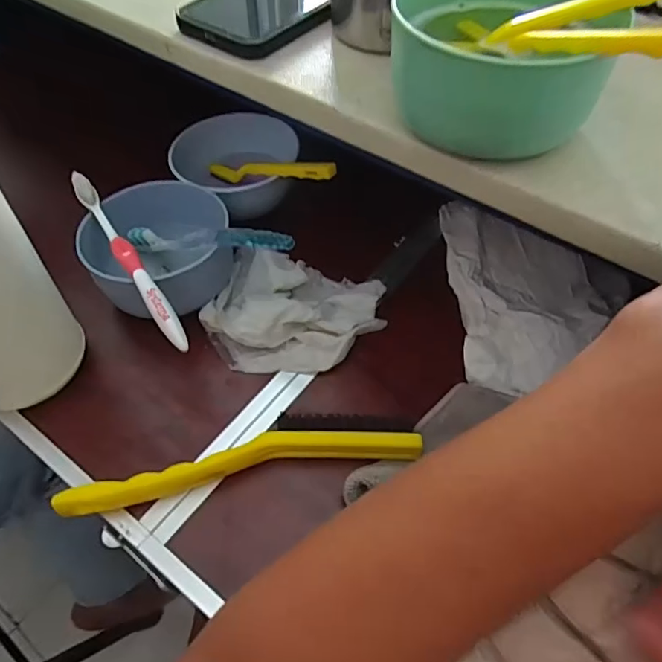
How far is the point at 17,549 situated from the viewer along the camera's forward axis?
32.74 inches

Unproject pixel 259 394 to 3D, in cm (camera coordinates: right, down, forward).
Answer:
(-5.0, 4.4, 36.7)

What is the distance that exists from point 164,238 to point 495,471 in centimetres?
34.9

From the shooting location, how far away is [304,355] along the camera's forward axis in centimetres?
37.9

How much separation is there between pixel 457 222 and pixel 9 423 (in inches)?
14.18

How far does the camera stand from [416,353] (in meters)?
0.384

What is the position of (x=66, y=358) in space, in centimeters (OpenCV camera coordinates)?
(-18.1, 1.9, 35.9)

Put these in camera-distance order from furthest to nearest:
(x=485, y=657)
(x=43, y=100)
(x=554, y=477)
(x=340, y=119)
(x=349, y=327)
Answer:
(x=43, y=100), (x=349, y=327), (x=340, y=119), (x=485, y=657), (x=554, y=477)

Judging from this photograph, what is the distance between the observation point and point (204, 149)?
490 millimetres

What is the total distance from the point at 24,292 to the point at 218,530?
186 millimetres

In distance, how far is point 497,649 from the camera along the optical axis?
18.5cm

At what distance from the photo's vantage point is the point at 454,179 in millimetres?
277

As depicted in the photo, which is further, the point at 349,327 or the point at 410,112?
the point at 349,327

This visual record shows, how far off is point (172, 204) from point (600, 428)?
1.208 feet

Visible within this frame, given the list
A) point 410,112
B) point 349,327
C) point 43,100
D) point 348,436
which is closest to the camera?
point 410,112

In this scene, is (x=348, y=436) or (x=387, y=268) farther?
(x=387, y=268)

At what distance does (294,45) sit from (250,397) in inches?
9.41

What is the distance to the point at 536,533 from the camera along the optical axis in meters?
0.149

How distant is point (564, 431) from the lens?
0.484 feet

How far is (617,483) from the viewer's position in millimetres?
137

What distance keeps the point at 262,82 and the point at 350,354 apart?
7.55 inches

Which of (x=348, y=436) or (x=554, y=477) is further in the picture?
(x=348, y=436)

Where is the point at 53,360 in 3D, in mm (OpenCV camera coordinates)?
(-186, 20, 350)
